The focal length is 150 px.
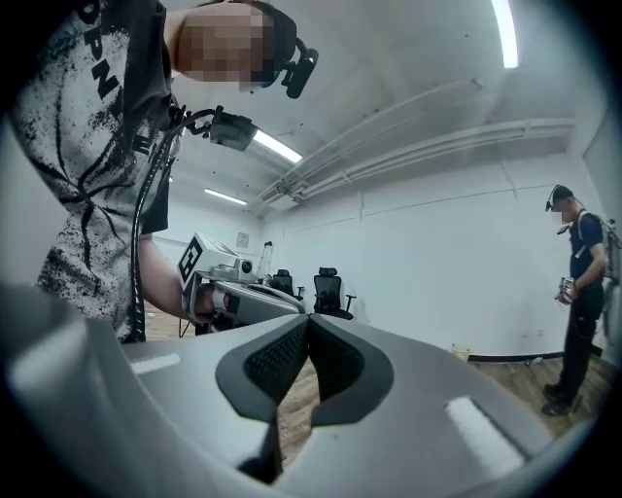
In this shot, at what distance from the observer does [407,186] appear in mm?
2113

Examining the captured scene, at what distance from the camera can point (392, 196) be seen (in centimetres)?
230.7

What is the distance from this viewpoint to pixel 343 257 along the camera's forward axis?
9.347ft

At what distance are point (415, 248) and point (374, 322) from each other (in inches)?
52.67

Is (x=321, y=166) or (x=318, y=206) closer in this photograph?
(x=321, y=166)

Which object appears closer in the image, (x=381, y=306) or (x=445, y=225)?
(x=445, y=225)

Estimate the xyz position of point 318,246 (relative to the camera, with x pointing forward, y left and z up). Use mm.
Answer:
(3417, -153, -52)

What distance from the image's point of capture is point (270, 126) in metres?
2.44

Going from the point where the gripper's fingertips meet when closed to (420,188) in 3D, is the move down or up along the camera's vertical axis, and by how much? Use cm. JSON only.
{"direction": "up", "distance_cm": 95.3}

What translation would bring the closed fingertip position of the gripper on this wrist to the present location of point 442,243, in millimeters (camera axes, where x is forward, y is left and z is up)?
(1524, -1816, 62)

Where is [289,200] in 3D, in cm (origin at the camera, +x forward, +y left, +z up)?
(398.9, 63.5, 122.1)

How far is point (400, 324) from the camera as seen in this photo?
1830 mm

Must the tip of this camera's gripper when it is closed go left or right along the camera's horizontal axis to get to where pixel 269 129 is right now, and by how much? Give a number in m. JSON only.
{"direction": "left", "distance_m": 0.859}

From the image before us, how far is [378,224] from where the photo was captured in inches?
95.42

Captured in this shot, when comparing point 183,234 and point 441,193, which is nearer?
point 441,193

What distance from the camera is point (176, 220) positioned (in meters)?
4.04

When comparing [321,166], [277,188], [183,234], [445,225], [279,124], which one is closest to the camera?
[445,225]

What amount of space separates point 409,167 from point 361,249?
5.626ft

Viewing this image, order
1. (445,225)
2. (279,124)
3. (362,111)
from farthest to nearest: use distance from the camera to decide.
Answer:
(279,124)
(362,111)
(445,225)

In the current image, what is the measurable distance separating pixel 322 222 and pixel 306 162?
1.50 meters

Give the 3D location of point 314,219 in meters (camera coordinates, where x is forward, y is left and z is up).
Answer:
(3.676, -0.066, 0.636)

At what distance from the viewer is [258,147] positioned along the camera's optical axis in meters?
2.85

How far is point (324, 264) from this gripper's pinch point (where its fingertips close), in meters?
3.13

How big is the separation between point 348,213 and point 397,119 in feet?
6.84

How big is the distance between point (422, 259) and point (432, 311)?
29.59 inches

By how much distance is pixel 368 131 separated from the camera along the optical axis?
2369 millimetres

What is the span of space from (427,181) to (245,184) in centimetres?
468.5
